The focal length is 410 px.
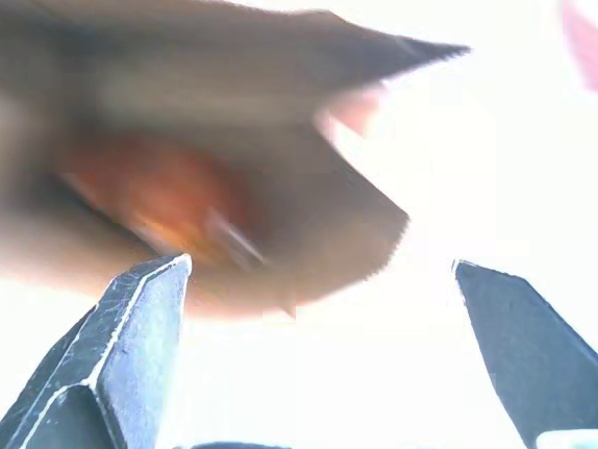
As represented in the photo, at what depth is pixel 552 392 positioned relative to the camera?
73mm

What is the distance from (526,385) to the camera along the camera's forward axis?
7.9 centimetres

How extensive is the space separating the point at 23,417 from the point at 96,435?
11 mm

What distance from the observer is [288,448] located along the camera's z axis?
0.061 metres

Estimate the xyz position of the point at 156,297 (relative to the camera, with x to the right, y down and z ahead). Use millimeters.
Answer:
(-28, 14, 80)

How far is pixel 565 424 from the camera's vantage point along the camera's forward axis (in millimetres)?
70

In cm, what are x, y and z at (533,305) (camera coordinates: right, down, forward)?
(4.5, 1.6, 7.9)

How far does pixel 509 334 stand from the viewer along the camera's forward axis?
3.33 inches

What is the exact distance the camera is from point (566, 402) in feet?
0.230

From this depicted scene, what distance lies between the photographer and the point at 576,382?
6.8 centimetres

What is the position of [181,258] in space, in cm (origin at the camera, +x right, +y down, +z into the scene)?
(-3.0, 0.9, 10.5)

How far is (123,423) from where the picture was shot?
6.5 centimetres

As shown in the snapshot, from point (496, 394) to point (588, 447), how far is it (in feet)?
0.130

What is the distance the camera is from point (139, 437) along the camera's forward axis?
0.226ft
